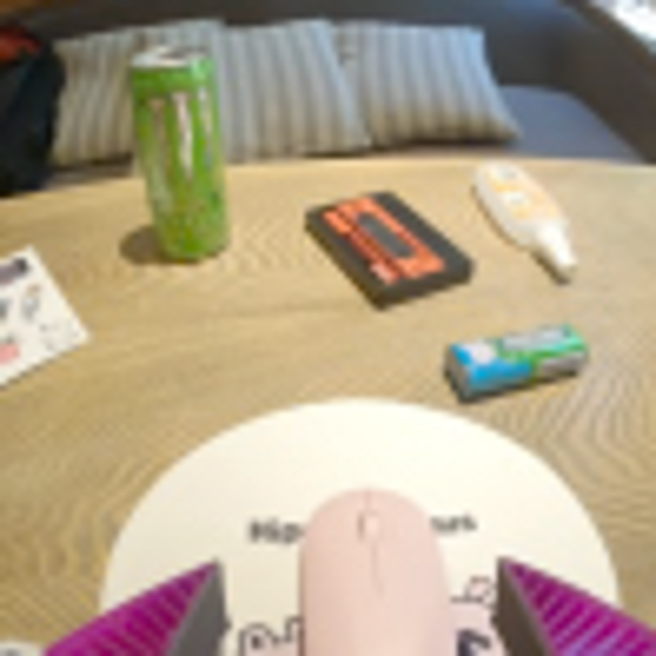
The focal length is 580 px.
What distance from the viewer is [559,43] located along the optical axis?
132.0 cm

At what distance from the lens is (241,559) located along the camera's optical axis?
243 millimetres

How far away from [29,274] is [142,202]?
0.416 ft

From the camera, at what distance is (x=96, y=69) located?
117.9 centimetres

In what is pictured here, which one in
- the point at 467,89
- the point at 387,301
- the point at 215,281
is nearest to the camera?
the point at 387,301

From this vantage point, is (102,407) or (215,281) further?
(215,281)

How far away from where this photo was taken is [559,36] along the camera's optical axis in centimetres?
131.4

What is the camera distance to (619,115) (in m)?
1.164

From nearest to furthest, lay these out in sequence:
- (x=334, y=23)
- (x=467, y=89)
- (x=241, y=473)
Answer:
(x=241, y=473)
(x=467, y=89)
(x=334, y=23)

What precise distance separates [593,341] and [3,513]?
370 mm

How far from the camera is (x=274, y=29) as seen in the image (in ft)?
3.962

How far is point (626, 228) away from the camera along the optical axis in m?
0.470

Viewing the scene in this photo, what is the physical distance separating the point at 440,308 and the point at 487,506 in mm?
155

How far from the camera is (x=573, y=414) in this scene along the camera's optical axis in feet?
1.014

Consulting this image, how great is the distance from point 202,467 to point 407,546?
113mm

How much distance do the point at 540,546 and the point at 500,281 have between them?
0.212 metres

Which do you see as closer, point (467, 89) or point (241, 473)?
point (241, 473)

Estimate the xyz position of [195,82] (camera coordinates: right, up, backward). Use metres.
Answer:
(-0.085, 0.157, -0.341)

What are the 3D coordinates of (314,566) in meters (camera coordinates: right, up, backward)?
(-0.006, -0.097, -0.222)

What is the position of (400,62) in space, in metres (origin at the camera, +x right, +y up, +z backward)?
(0.154, 0.577, -1.160)

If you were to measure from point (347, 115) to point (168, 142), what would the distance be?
79.3 centimetres

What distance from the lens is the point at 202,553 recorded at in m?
0.245
